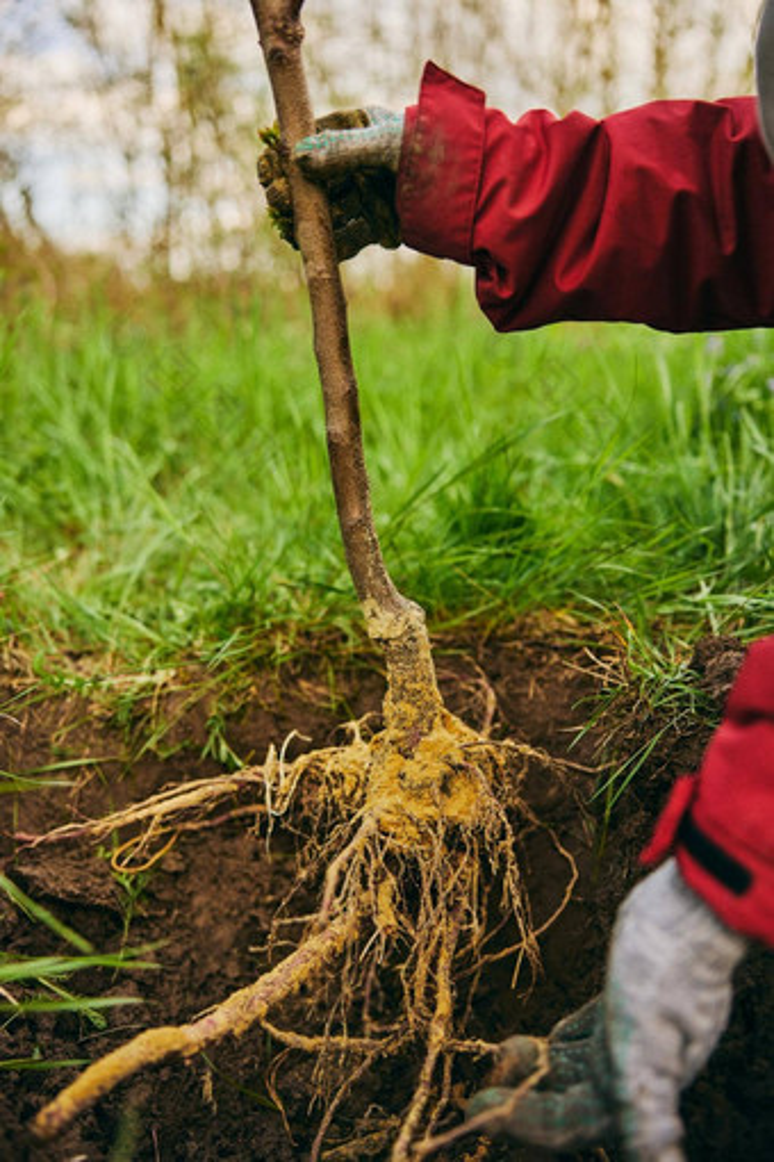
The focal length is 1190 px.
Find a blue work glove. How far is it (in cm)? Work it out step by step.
Pixel: (342, 176)
Opposite edges: (258, 169), (394, 181)
Size in the image = sqrt((394 - 258)^2 + (181 - 169)^2) = 137 px
True size: about 9.1 cm
Distance from the camera = focal length * true size / size in the image = 1190 * 9.1 / 137 = 79.0 cm
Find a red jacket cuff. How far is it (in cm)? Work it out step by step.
Pixel: (442, 167)
Opposite edges: (435, 256), (447, 74)
Size in the image = sqrt((447 - 435)^2 + (256 - 74)^2) = 182 px
True size: about 11.7 cm
Distance from the camera = focal length * true size / size in the image = 1190 * 11.7 / 182 = 76.5 cm
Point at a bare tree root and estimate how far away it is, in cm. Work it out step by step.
Pixel: (194, 1030)
Opposite edges: (33, 1126), (356, 926)
Size in the image = sqrt((356 - 33)^2 + (1126 - 926)^2) = 380 px
True size: about 23.5 cm
Distance from the camera = focal length * true size / size in the image = 1190 * 23.5 / 380 = 73.6 cm
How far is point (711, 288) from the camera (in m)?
0.806
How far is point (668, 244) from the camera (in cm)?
78.7
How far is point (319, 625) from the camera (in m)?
1.063
